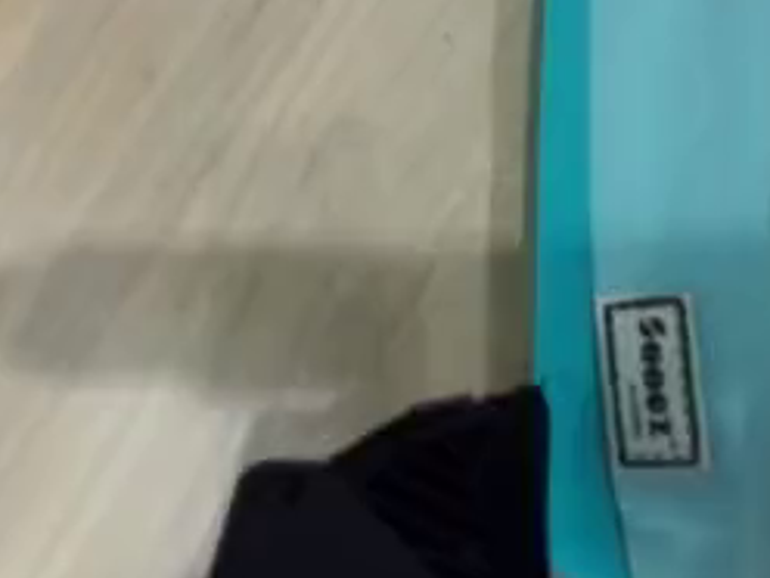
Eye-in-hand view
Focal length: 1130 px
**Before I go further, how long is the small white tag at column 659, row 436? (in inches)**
It measures roughly 1.3 in.

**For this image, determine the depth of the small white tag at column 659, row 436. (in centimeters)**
Close to 21.8 cm.

